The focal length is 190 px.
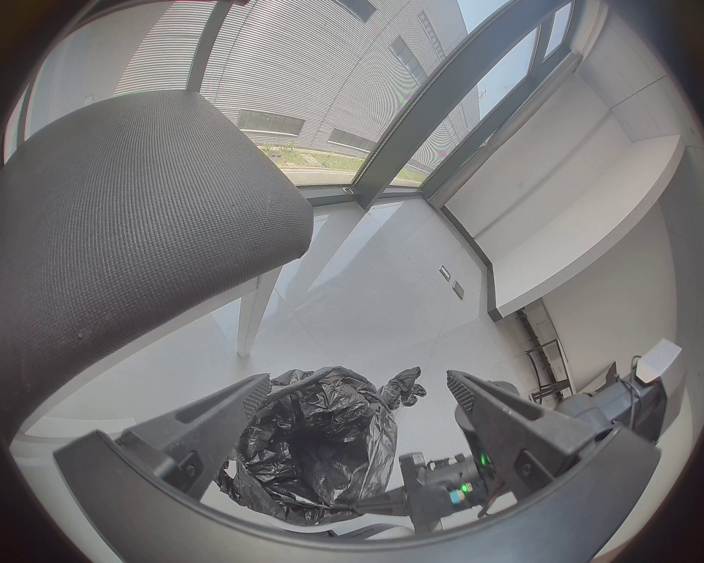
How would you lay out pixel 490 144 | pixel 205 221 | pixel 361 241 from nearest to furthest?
pixel 205 221
pixel 361 241
pixel 490 144

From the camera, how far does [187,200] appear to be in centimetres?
8.1

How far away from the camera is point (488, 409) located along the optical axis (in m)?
0.06

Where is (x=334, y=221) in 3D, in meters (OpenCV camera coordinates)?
(-0.090, -0.303, 0.933)

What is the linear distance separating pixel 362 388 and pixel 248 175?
316 millimetres

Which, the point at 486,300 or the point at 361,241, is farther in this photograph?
the point at 486,300

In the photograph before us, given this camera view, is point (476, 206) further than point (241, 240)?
Yes

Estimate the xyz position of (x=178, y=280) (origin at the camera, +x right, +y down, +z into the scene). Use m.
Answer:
(-0.081, 0.000, 0.068)

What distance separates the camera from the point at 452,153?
185.5 centimetres

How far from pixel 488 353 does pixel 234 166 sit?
1.57 m

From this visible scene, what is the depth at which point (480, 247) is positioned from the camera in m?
2.36

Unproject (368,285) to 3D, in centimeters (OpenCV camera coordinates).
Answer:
(6.8, 1.4, 81.8)

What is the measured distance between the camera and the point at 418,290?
1.01 meters

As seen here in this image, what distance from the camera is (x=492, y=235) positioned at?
2207mm

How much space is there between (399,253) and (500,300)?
1.19 metres

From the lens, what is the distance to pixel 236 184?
10.6cm

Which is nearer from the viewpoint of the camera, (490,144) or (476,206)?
(490,144)

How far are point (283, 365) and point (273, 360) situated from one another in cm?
3.0

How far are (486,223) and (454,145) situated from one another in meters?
1.11

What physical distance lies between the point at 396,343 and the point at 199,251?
74.2cm

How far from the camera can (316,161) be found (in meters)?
0.76

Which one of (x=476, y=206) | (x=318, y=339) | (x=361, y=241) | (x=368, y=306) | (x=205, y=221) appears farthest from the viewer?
(x=476, y=206)

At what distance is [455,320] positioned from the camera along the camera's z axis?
3.555ft
